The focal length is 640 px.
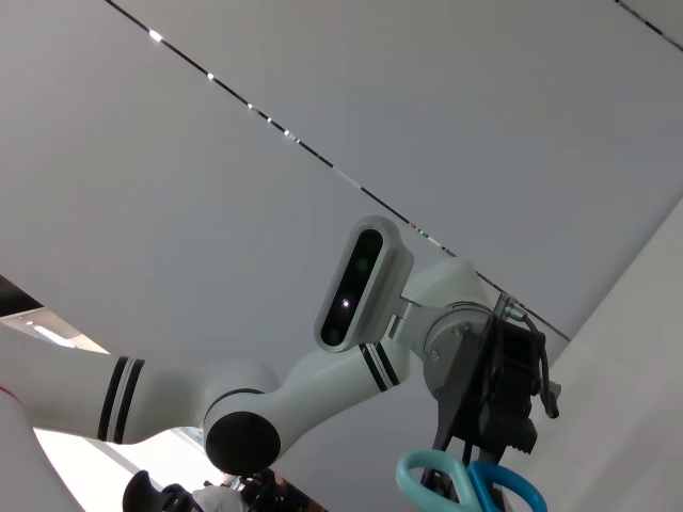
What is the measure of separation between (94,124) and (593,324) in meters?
0.747

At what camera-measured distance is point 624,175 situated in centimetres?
90.3

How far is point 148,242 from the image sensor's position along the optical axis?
37.01 inches

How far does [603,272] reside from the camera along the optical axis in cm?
92.5

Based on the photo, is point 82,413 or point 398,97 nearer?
point 82,413

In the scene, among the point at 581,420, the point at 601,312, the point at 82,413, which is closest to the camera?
the point at 82,413

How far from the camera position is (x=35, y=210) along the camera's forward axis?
3.084ft

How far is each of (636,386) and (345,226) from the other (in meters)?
0.433

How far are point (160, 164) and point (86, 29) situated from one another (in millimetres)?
208

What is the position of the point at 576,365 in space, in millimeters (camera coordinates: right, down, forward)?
(294, 139, 837)

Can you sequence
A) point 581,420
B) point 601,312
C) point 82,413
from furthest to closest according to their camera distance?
point 601,312
point 581,420
point 82,413

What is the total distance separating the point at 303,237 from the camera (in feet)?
3.057

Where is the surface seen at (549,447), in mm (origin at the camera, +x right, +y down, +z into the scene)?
(233, 221, 757)

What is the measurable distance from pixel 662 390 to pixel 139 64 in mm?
770

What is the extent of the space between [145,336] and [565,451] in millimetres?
595

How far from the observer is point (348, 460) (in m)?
0.950

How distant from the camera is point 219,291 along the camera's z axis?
0.944 meters

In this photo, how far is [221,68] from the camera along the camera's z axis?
909mm

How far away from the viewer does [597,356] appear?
802mm

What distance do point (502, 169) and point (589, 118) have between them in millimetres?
134

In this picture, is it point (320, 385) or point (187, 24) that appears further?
point (187, 24)

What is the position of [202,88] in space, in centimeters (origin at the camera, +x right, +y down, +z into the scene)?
(-20.6, -23.9, 91.3)

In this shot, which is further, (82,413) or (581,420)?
(581,420)
